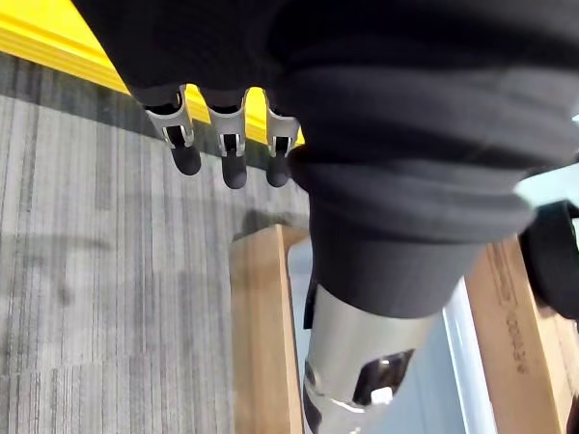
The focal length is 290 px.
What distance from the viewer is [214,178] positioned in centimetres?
72.5

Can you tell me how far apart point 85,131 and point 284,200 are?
0.490 m

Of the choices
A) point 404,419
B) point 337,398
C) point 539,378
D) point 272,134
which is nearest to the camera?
point 337,398

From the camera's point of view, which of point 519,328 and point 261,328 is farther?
point 261,328

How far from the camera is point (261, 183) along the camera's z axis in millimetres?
818

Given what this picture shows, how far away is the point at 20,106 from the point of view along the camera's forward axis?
0.514 meters

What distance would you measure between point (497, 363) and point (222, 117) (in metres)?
0.364

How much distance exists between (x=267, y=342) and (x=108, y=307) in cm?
31.5

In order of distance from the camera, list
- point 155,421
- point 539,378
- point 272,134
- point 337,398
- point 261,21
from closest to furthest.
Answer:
point 261,21
point 337,398
point 272,134
point 539,378
point 155,421

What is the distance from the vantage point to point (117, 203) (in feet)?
1.873

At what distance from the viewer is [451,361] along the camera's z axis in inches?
13.34

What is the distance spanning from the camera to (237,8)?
0.200 feet

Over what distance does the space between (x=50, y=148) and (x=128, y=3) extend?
0.612 m

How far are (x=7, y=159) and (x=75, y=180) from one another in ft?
0.323

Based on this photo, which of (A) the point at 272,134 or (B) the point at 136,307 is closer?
(A) the point at 272,134

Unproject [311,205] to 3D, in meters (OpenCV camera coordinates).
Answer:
(0.005, -0.003, 0.069)

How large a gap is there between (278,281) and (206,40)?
583 millimetres

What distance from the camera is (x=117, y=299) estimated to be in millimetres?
525

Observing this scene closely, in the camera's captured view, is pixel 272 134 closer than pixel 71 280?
Yes

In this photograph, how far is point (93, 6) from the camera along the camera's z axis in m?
0.068

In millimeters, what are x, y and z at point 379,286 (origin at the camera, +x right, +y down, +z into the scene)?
(20, 16, 65)

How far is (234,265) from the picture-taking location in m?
0.687

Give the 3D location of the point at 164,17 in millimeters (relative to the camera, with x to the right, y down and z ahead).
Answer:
(-29, -46, 69)
